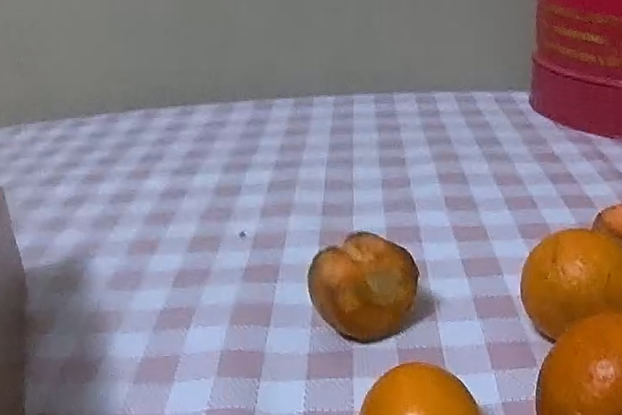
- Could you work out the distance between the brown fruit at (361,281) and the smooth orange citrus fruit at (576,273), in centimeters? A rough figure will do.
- 7 cm
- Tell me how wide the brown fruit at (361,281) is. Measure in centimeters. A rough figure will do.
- 4 cm
